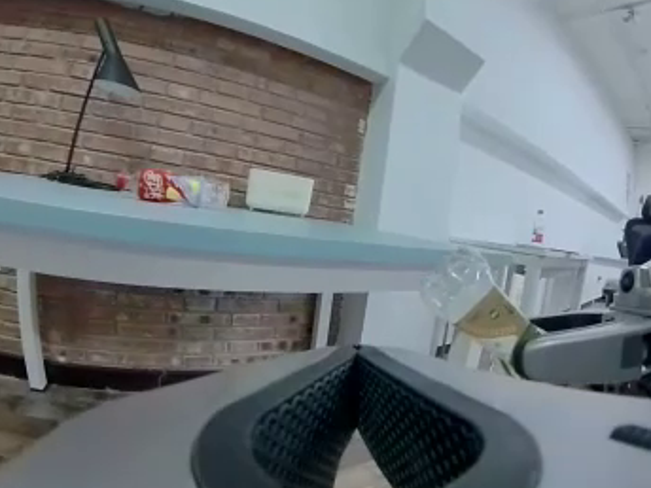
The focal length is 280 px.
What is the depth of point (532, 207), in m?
2.086
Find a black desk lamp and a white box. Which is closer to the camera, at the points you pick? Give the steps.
Black desk lamp: pixel (114, 80), depth: about 59.0 cm
White box: pixel (269, 191), depth: about 85.5 cm
Comparison: 59.0 < 85.5
Closer to the camera: black desk lamp
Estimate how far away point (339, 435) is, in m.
0.088
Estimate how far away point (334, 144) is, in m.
1.195
